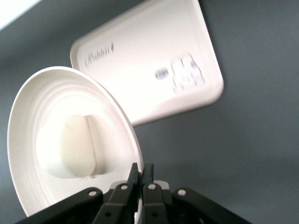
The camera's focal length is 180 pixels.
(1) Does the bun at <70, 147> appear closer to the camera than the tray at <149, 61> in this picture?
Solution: Yes
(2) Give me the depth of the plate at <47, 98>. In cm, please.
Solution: 19 centimeters
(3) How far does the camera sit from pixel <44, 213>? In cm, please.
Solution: 9 centimeters
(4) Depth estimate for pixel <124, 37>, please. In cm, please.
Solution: 38 centimeters
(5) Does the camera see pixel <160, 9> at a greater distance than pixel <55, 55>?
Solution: No
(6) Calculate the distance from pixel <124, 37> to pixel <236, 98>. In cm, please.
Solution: 25 centimeters
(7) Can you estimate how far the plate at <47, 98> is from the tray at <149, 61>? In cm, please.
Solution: 22 centimeters
